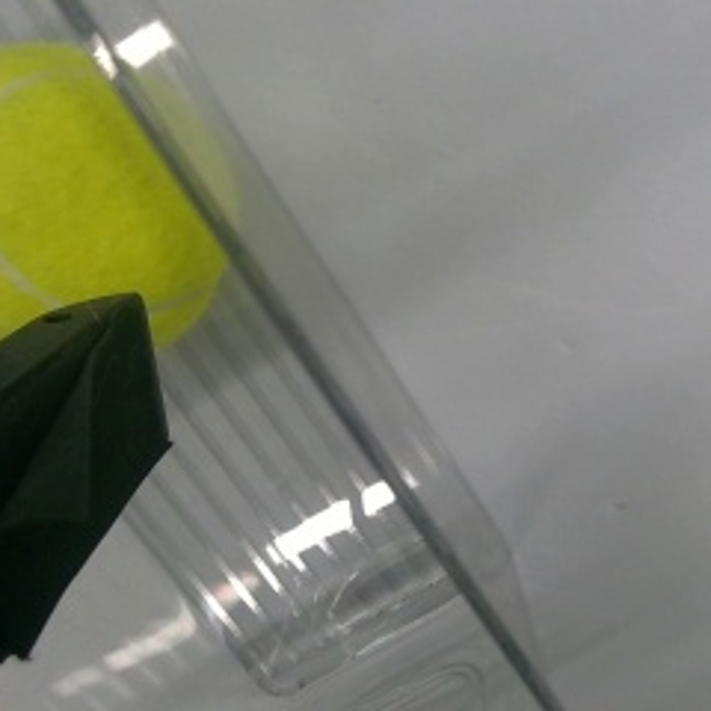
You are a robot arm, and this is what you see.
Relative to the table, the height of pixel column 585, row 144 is 0.0 inches.
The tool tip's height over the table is 3.1 inches.
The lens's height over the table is 7.3 inches.
